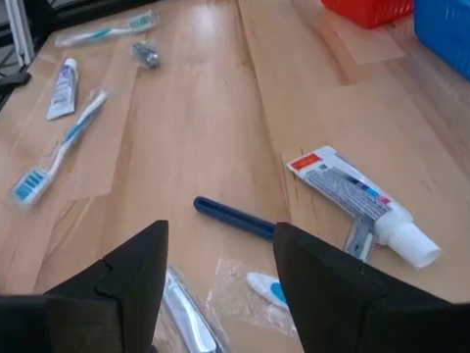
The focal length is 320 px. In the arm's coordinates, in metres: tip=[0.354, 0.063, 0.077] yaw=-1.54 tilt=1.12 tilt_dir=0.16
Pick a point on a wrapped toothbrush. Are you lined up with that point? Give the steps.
Wrapped toothbrush: pixel (266, 285)
Going straight down, the gripper lands at: (259, 321)
Error right in the picture ≈ 0.007 m
Error up in the picture ≈ 0.018 m
Picture right, in the arm's axes = (cos(yaw), sin(yaw)) = (cos(-1.54), sin(-1.54)) = (0.031, -1.000)
Picture up, in the arm's axes = (-sin(yaw), cos(yaw)) = (1.000, 0.031)
Move = error right * picture right + error up * picture up = 0.007 * (0.031, -1.000) + 0.018 * (1.000, 0.031) = (0.018, -0.006) m
New position = tip + move = (0.354, 0.063) + (0.018, -0.006) = (0.372, 0.057) m
Distance to move = sqrt(0.018^2 + (-0.006)^2) = 0.019 m
Lined up (within 0.02 m)? 0.019 < 0.02, so yes
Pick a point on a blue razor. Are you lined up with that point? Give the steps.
Blue razor: pixel (235, 218)
Going straight down, the gripper lands at: (259, 321)
Error right in the picture ≈ -0.007 m
Error up in the picture ≈ 0.065 m
Picture right, in the arm's axes = (cos(yaw), sin(yaw)) = (cos(-1.54), sin(-1.54)) = (0.031, -1.000)
Picture up, in the arm's axes = (-sin(yaw), cos(yaw)) = (1.000, 0.031)
Move = error right * picture right + error up * picture up = -0.007 * (0.031, -1.000) + 0.065 * (1.000, 0.031) = (0.065, 0.009) m
New position = tip + move = (0.354, 0.063) + (0.065, 0.009) = (0.419, 0.072) m
Distance to move = sqrt(0.065^2 + 0.009^2) = 0.066 m
Lined up (within 0.02 m)? 0.066 >= 0.02, so no
